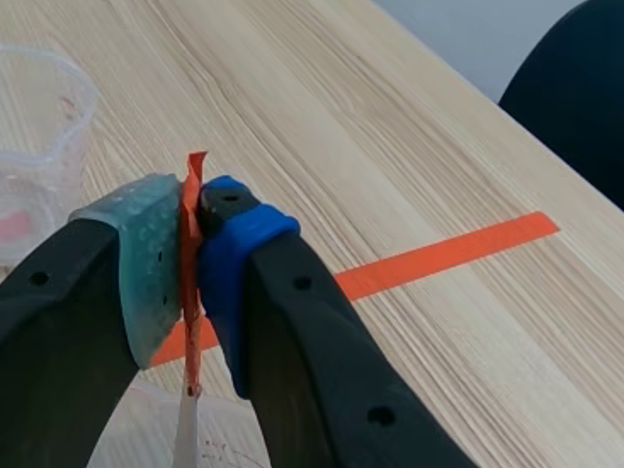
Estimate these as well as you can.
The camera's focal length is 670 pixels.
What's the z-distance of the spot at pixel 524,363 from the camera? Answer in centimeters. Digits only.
37.0

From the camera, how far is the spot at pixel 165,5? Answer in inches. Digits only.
21.8

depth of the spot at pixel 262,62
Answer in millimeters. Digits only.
523

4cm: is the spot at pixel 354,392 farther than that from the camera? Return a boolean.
true

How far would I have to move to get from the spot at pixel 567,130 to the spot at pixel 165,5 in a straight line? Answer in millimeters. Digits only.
413

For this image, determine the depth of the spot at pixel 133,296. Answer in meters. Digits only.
0.105

